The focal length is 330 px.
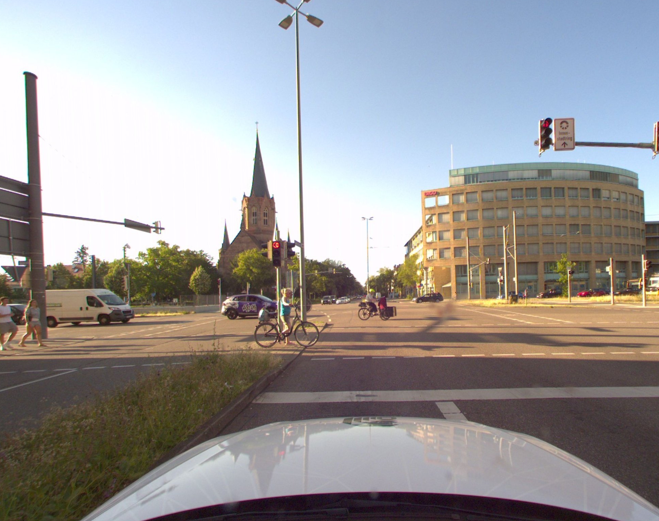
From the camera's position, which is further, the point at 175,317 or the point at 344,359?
the point at 175,317

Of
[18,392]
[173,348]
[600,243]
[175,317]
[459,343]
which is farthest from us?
[600,243]

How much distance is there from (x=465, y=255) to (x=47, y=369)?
63.5 meters

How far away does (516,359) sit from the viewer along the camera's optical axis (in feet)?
21.2

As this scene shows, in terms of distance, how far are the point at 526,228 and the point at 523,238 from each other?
1838mm

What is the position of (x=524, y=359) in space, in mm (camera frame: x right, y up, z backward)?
(4186, -2086, -6450)

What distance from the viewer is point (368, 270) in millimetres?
56086

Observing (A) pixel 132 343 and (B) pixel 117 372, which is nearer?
(B) pixel 117 372

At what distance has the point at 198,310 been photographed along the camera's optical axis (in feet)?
113

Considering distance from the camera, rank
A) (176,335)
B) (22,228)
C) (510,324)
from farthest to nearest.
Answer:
(22,228)
(176,335)
(510,324)

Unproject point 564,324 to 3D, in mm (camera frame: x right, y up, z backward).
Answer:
(9525, -2519, -12132)

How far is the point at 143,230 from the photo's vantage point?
2298 cm

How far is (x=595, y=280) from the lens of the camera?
58024 mm

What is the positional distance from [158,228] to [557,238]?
64.8 meters

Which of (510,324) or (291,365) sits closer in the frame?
(291,365)

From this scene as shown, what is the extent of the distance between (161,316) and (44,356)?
767 inches

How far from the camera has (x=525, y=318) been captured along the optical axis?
48.9 feet

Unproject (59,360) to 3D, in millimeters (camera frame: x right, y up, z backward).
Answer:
(-7447, -2805, -9899)

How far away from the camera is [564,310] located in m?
18.4

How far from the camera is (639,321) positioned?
12298 millimetres

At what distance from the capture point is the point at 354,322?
1585 cm

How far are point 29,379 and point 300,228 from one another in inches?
388

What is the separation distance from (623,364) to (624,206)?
7896 cm
